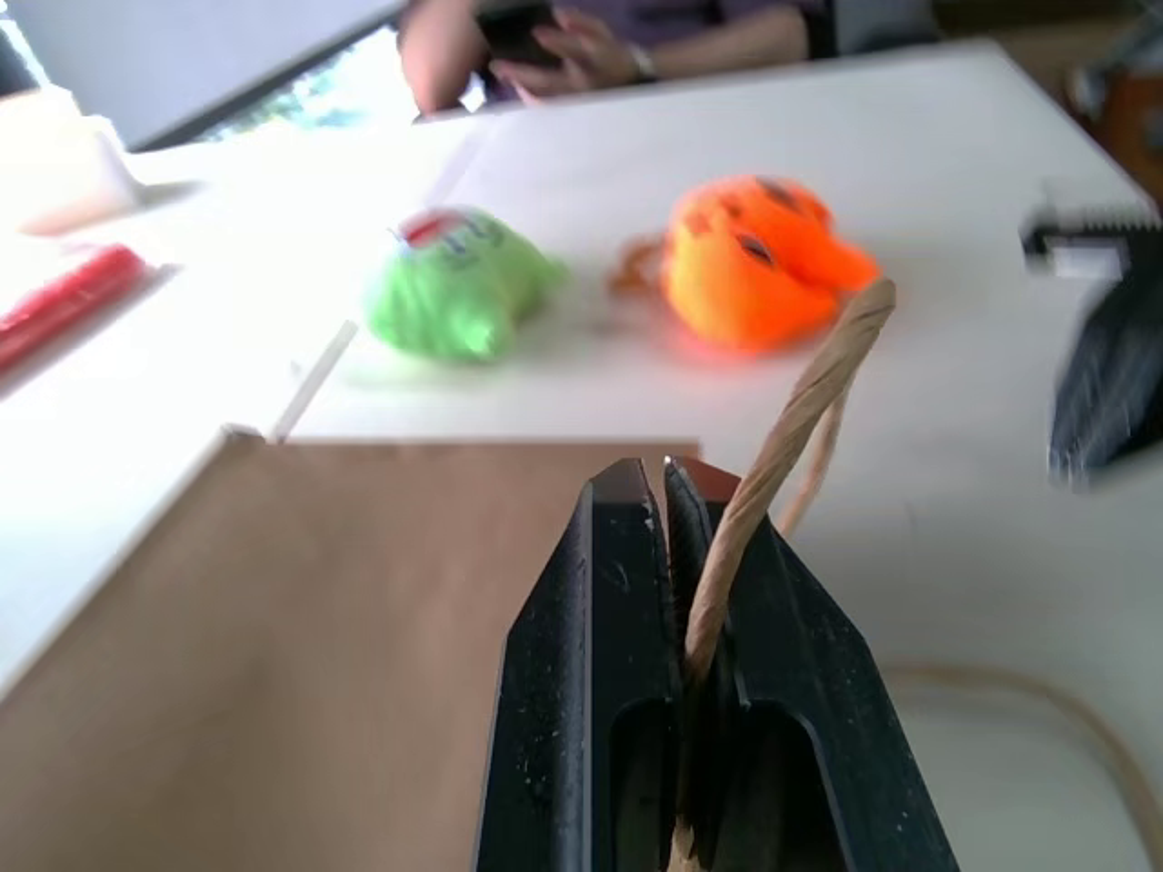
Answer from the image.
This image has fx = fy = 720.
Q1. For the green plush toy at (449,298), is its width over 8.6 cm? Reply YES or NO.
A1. NO

